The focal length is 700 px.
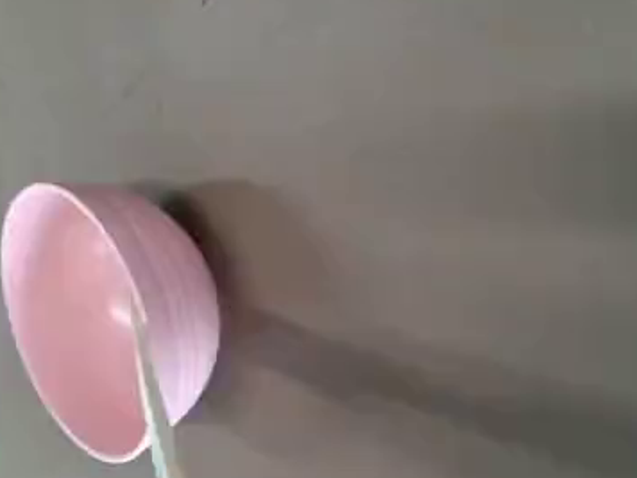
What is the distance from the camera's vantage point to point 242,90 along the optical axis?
26.2 centimetres

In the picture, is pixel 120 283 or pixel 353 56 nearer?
pixel 353 56

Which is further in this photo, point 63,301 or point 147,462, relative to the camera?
point 147,462

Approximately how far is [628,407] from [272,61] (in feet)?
0.518

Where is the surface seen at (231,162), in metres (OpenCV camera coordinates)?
(-0.035, -0.030, 0.274)

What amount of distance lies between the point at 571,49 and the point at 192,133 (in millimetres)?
156

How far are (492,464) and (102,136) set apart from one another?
0.230 metres

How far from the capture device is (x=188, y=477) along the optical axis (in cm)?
34.9

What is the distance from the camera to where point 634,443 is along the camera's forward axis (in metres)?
0.191

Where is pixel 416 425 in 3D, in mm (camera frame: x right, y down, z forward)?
(33, 65, 240)

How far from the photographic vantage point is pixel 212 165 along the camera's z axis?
0.929ft

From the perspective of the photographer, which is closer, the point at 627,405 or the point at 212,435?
the point at 627,405

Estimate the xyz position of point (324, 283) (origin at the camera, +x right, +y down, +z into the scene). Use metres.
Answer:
(0.002, 0.017, 0.255)

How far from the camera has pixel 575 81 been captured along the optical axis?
18.2 centimetres

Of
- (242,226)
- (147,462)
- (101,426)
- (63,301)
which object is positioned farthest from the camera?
(147,462)

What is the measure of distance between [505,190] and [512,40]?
0.040 m

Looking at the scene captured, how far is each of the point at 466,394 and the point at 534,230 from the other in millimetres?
60

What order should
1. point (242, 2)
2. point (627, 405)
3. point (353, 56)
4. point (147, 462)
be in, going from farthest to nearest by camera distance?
point (147, 462)
point (242, 2)
point (353, 56)
point (627, 405)

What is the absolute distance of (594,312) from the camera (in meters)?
0.191

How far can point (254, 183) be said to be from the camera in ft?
0.881

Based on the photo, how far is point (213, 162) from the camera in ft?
0.925

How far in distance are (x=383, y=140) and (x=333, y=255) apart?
0.153 feet

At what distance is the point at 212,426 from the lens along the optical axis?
32.5 cm
